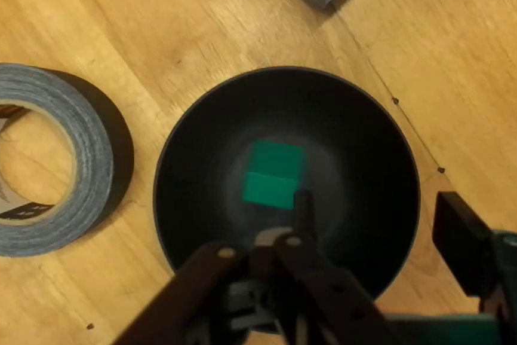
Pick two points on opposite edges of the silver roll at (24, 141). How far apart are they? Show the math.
True size ≈ 12.7 cm
Edges: (24, 66), (24, 256)
Size in the image = 256 - 66 = 190 px
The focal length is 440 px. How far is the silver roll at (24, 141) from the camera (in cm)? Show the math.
Distance = focal length * true size / size in the image = 440 * 12.7 / 190 = 29.4 cm
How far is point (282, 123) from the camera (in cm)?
32.3
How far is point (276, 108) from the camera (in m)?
0.309
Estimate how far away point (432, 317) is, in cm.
9.8
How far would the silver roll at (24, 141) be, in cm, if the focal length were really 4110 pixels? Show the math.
Distance = focal length * true size / size in the image = 4110 * 12.7 / 190 = 274.7 cm
